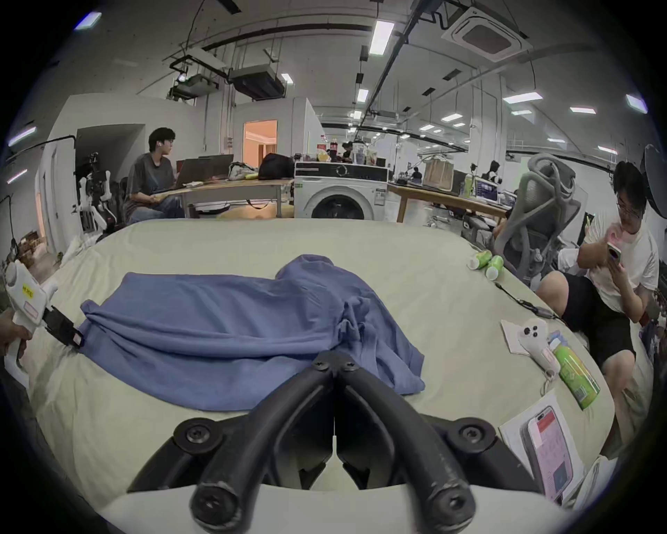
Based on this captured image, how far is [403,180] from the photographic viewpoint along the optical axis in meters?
1.20

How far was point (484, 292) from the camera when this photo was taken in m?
0.41

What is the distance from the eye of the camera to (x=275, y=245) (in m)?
0.58

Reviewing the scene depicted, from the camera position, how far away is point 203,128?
4045 millimetres

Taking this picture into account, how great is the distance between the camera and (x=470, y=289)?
16.55 inches

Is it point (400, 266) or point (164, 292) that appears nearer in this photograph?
point (164, 292)

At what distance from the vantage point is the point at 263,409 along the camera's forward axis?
2.37 inches

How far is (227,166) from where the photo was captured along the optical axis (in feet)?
4.22

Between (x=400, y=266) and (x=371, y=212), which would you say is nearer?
(x=400, y=266)

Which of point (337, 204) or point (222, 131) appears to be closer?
point (337, 204)

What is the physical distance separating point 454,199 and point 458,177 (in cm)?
28.4

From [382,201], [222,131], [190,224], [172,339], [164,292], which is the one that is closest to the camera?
[172,339]

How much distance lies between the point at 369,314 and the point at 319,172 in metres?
1.05

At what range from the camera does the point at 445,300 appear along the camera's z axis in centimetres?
37.2

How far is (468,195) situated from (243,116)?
6468 millimetres

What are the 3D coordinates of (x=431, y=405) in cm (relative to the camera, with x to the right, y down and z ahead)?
(11.9, 16.8, 18.2)

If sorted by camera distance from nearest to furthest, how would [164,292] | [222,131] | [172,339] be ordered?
[172,339]
[164,292]
[222,131]

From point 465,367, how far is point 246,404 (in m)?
0.30

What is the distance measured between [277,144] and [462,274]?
20.500 feet

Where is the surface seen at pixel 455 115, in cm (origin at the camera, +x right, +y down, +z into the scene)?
(431.3, -536.3, 472.6)

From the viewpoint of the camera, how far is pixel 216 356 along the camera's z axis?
8.63 inches

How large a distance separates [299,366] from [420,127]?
8.94 metres

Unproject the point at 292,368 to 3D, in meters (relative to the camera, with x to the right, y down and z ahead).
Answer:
(-0.051, 0.127, 0.223)
